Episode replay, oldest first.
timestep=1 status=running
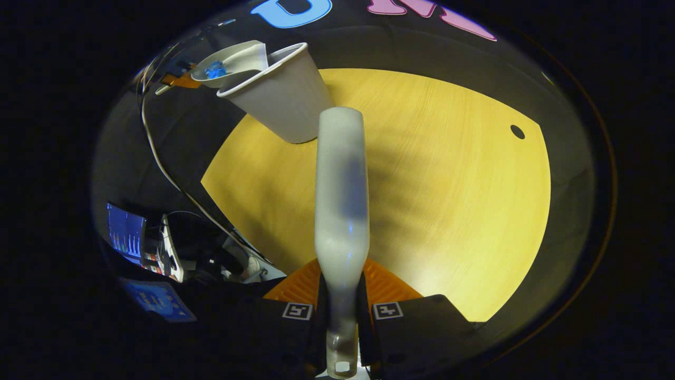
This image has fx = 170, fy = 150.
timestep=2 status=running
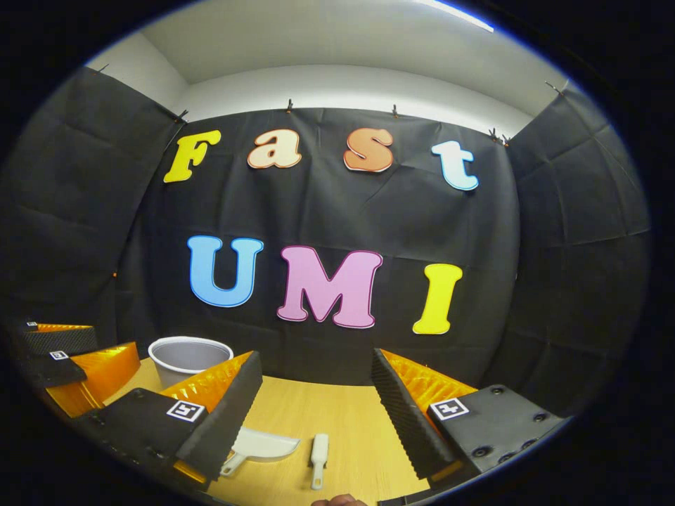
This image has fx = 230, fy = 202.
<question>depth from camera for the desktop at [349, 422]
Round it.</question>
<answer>Somewhere near 47 cm.</answer>
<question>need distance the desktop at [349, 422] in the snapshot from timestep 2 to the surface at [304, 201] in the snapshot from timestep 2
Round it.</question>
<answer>78 cm</answer>
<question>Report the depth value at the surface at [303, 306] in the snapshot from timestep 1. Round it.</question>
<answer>The surface at [303, 306] in the snapshot from timestep 1 sits about 7 cm away.</answer>
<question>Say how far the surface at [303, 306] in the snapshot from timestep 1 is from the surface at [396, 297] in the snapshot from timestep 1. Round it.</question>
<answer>That's roughly 5 cm.</answer>
